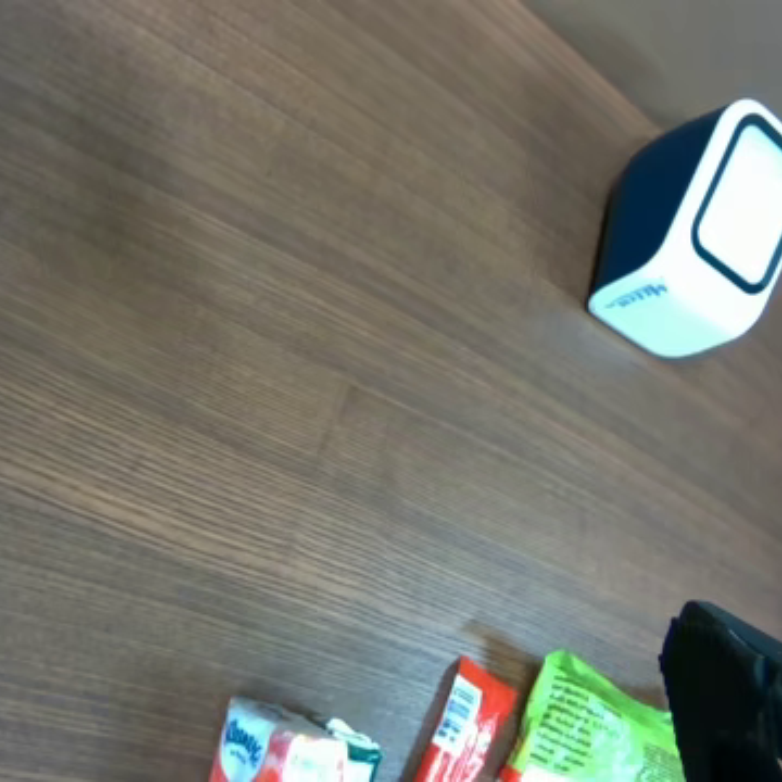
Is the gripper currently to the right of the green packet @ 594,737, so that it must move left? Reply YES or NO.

NO

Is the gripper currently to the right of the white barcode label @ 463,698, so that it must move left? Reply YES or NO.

NO

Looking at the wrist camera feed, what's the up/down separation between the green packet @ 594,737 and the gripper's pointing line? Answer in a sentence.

In the eye-in-hand camera, the up/down gap between the gripper's aim and the green packet @ 594,737 is 0.230 m down.

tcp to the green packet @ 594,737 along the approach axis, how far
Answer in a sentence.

For the fingertips to be even with the green packet @ 594,737, the arm must advance 0.163 m.

